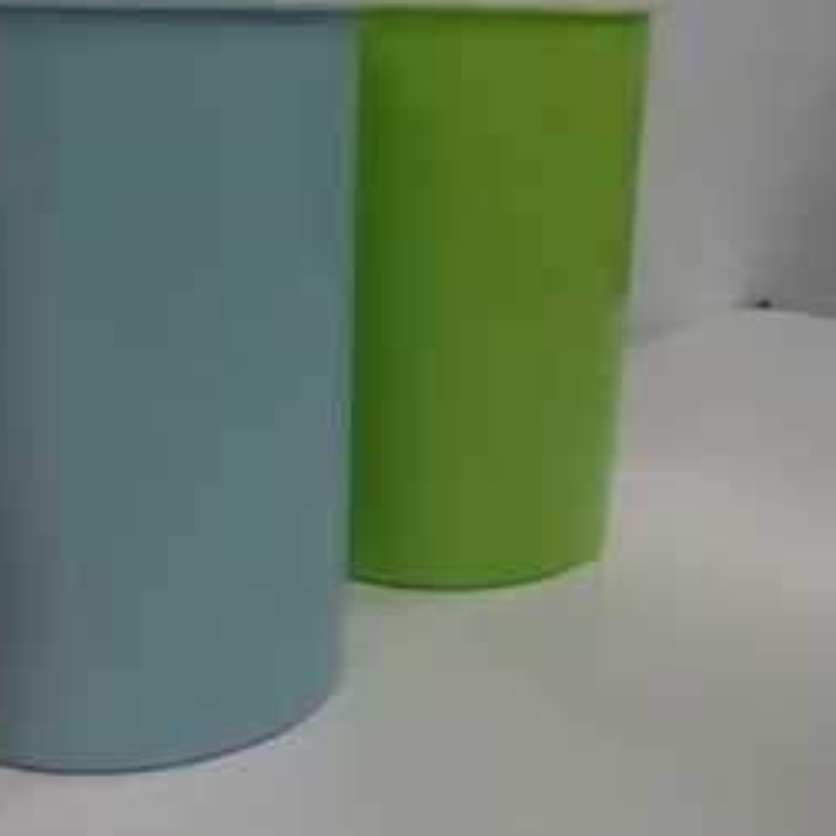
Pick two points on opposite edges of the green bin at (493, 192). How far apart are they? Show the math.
Physical span ~ 21.6 cm
Edge pixels: (491, 584), (505, 12)
Span in the image = sqrt((505 - 491)**2 + (584 - 12)**2) = 572 px
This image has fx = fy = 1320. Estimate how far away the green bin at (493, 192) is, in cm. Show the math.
Distance = focal length * physical span / span in the image = 1320 * 21.6 / 572 = 49.8 cm
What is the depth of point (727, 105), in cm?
90.9
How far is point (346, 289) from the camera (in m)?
0.408
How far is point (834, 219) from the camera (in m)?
1.075
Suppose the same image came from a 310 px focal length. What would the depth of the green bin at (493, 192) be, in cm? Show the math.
Distance = focal length * physical span / span in the image = 310 * 21.6 / 572 = 11.7 cm
